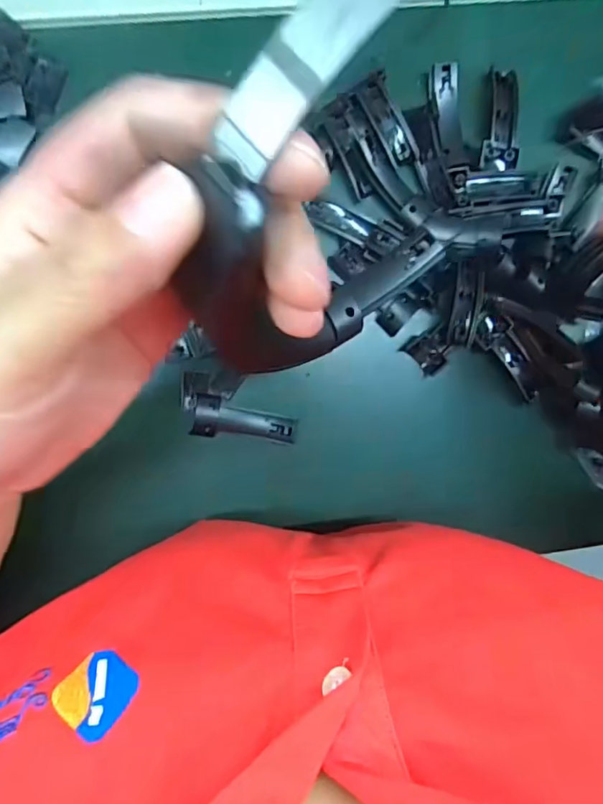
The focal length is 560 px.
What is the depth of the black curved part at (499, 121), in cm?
33.7
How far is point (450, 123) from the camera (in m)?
0.330
